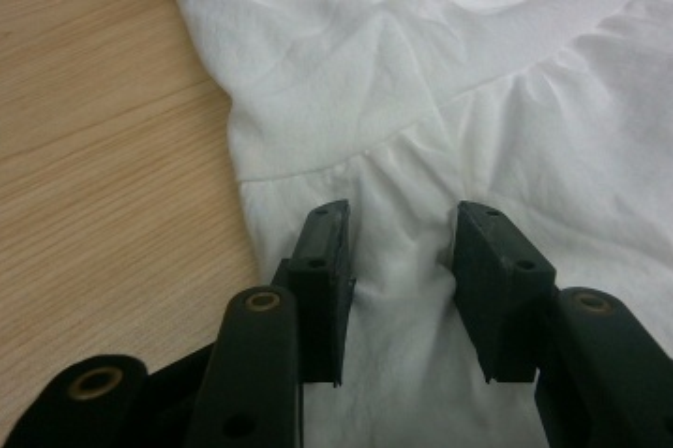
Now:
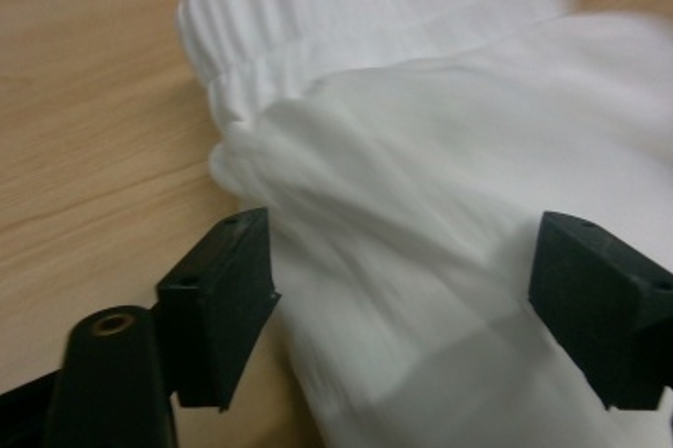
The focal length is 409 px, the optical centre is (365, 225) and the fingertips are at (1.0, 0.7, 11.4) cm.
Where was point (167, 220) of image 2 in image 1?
[153, 143]
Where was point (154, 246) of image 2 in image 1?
[141, 166]
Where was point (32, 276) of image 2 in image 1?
[21, 202]
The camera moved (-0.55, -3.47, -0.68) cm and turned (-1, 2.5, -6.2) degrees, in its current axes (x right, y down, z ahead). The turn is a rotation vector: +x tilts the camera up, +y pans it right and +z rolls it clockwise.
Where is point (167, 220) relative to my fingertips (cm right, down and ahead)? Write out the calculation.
In image 1: (153, 143)
Lens distortion: small
With the camera's turn undone = (153, 143) rotated by (1, -2.5, 6.2) degrees = (140, 109)
Parallax in y = 109 - 220 = -111 px
Pixels from centre = 109 - 225 = -116 px
Depth = (focal length × move down - pixels from centre × move ahead) / parallax = (409 × (-3.47) - (-116) × (-0.68)) / (-111) = (-1419.23 - 78.88) / (-111) = -1498.11 / (-111) = 13.5 cm
Right of the camera = (x - centre x) × depth / focal length = (167 - 365) × 13.5 / 409 = -6.5 cm
Down from the camera = (y - centre y) × depth / focal length = (220 - 225) × 13.5 / 409 = -0.2 cm
Offset = (right, down, depth) - fingertips = (-6.5, -0.2, 13.5) - (1.0, 0.7, 11.4) = (-7.5, -0.9, 2.1) cm
Between the fingers? no
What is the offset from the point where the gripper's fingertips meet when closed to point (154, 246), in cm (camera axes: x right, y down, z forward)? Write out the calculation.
In image 1: (141, 166)
Lens distortion: small
With the camera's turn undone = (141, 166) rotated by (1, -2.5, 6.2) degrees = (125, 132)
Parallax in y = 132 - 246 = -114 px
Pixels from centre = 132 - 225 = -93 px
Depth = (focal length × move down - pixels from centre × move ahead) / parallax = (409 × (-3.47) - (-93) × (-0.68)) / (-114) = (-1419.23 - 63.24) / (-114) = -1482.47 / (-114) = 13.0 cm
Right of the camera = (x - centre x) × depth / focal length = (154 - 365) × 13.0 / 409 = -6.7 cm
Down from the camera = (y - centre y) × depth / focal length = (246 - 225) × 13.0 / 409 = 0.7 cm
Offset = (right, down, depth) - fingertips = (-6.7, 0.7, 13.0) - (1.0, 0.7, 11.4) = (-7.7, 0.0, 1.6) cm
Between the fingers? no
